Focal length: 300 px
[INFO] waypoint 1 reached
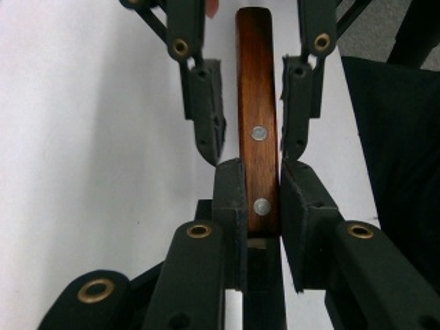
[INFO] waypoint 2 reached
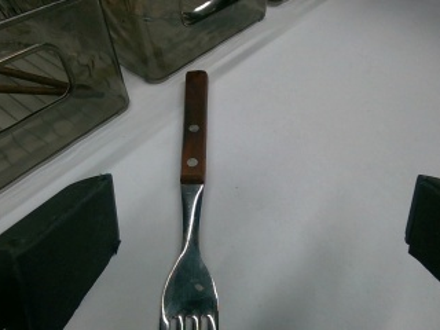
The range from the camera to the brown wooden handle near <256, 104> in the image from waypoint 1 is 10 cm.
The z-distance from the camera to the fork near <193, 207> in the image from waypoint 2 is 16 cm.
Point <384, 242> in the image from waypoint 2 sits 15 cm from the camera.
